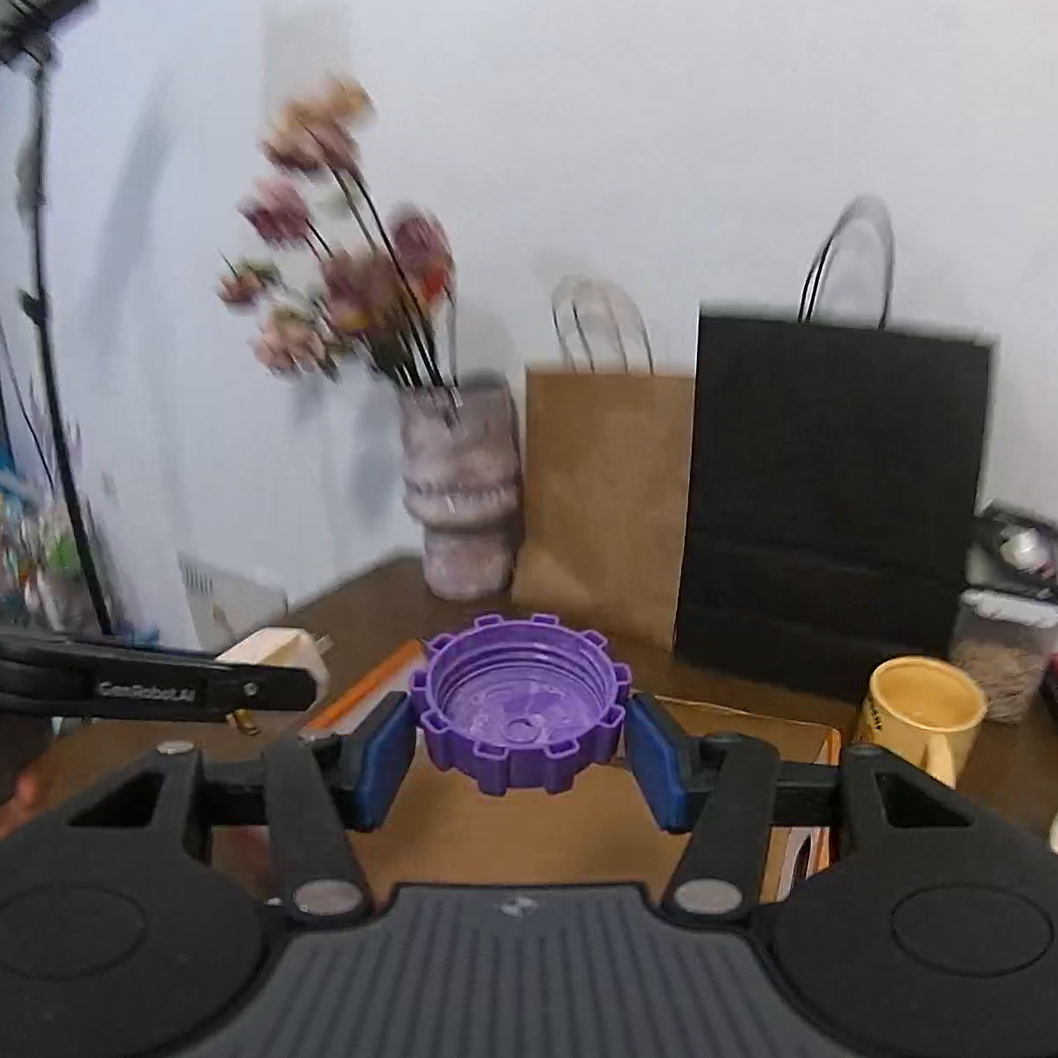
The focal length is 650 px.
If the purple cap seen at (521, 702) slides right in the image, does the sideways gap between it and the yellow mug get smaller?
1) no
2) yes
2) yes
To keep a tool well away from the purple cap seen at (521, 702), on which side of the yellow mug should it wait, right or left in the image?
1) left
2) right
2) right
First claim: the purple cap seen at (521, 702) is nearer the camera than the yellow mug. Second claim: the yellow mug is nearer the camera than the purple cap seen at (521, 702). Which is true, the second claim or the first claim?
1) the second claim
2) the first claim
2) the first claim
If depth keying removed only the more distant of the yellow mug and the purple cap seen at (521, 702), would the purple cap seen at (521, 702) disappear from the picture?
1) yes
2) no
2) no
